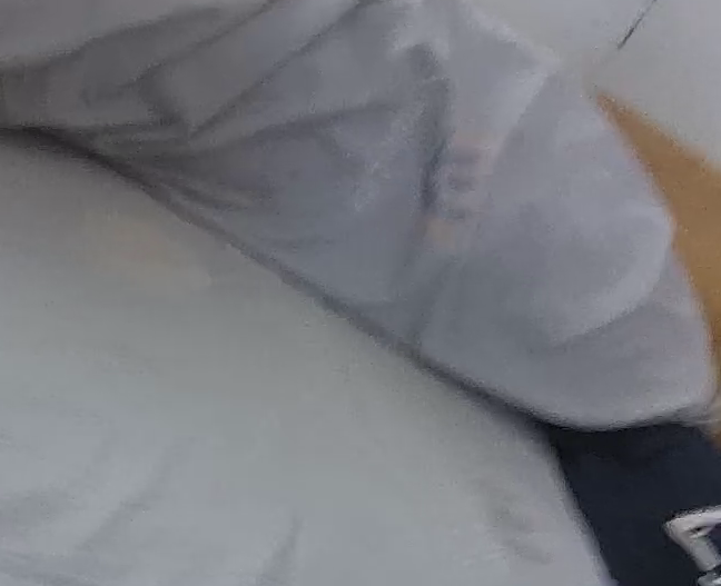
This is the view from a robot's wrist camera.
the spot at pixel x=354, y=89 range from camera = 67.5 cm
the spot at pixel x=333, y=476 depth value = 44.9 cm
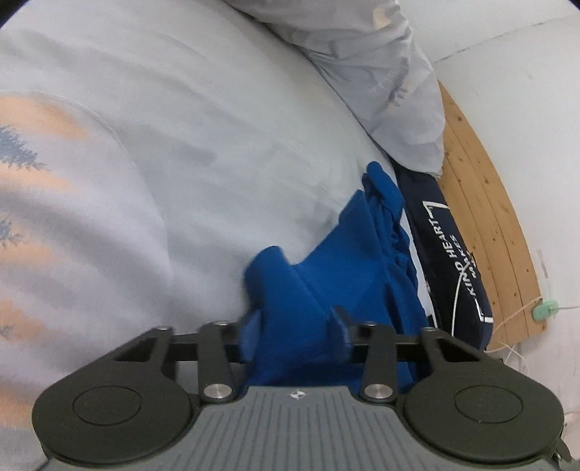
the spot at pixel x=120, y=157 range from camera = 11.8 cm
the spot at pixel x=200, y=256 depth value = 14.4 cm
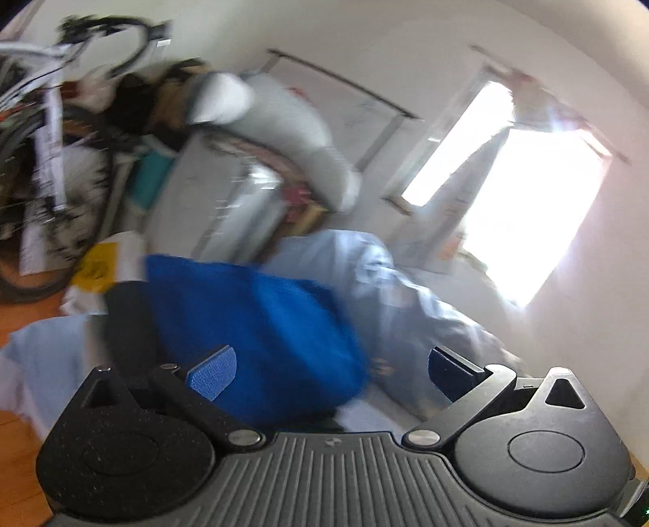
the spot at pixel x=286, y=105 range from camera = 99.4 cm
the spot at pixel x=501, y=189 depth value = 136.4 cm
